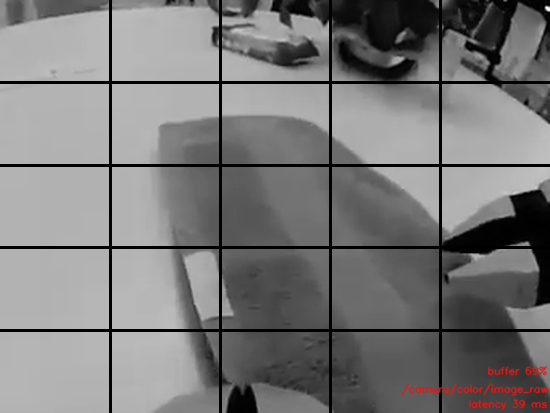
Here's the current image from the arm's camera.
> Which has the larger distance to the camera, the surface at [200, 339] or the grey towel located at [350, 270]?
grey towel located at [350, 270]
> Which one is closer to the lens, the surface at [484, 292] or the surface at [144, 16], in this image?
surface at [484, 292]
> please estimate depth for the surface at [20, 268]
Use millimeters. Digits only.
149
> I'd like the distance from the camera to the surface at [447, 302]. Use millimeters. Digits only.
169
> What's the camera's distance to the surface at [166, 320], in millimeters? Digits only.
152
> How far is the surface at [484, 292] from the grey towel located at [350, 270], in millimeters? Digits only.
71
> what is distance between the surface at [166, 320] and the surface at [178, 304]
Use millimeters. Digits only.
11
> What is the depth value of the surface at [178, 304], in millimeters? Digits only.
161
